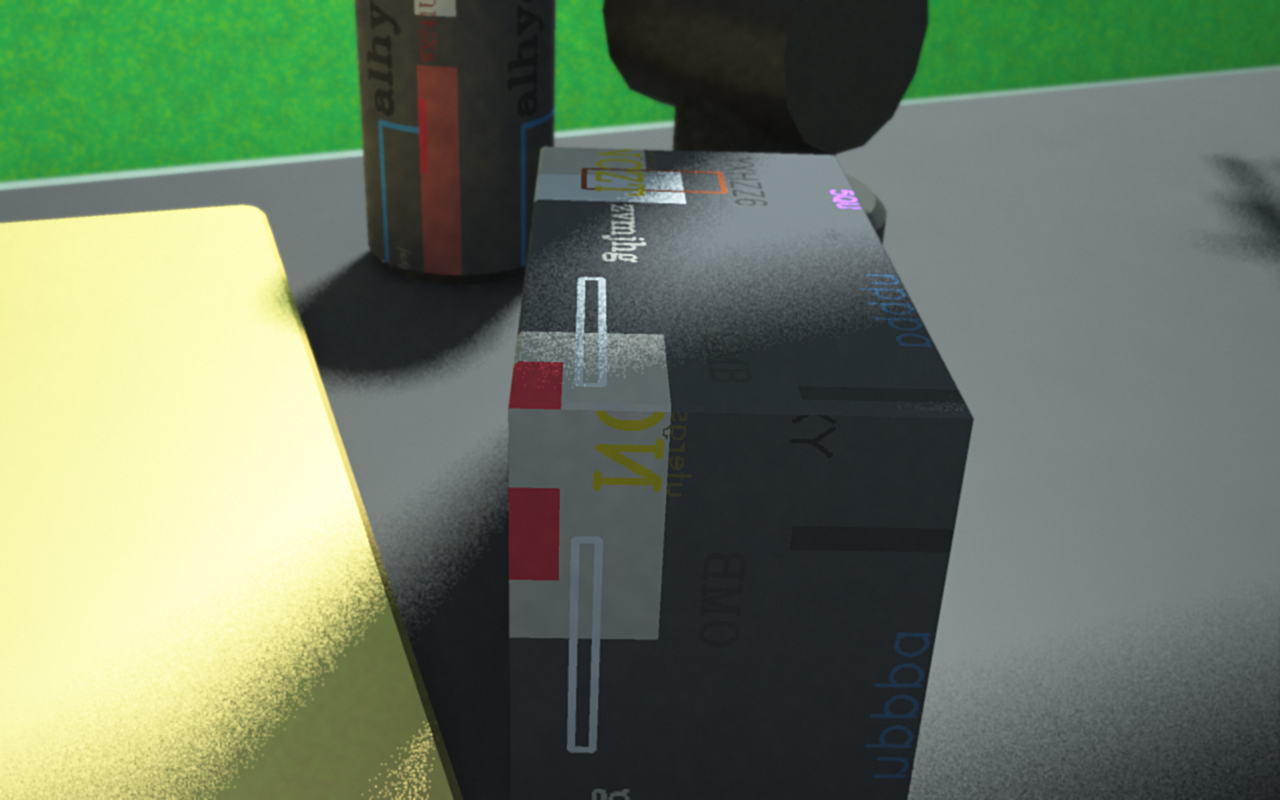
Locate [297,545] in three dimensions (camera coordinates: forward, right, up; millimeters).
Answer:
(290, -74, -31)

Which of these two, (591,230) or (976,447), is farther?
(976,447)

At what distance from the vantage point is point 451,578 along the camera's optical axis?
0.302 m

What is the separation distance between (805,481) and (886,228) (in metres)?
0.328

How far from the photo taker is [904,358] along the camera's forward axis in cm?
22.0

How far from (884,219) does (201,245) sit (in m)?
0.223

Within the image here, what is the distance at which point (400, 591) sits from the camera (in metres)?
0.297

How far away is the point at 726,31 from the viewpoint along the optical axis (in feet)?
1.265

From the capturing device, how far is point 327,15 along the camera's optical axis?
10.972 feet

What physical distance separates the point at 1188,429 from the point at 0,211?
41.6 centimetres

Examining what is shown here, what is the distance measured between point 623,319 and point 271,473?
0.125 m

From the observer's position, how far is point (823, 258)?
0.258 m

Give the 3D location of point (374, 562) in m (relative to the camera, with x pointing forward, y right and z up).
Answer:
(0.285, -0.056, -0.034)

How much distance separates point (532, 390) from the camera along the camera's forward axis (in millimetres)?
204

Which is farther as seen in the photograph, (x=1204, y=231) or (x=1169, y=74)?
(x=1169, y=74)

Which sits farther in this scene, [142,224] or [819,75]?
[142,224]

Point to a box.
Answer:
(721, 486)

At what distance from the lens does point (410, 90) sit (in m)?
0.418
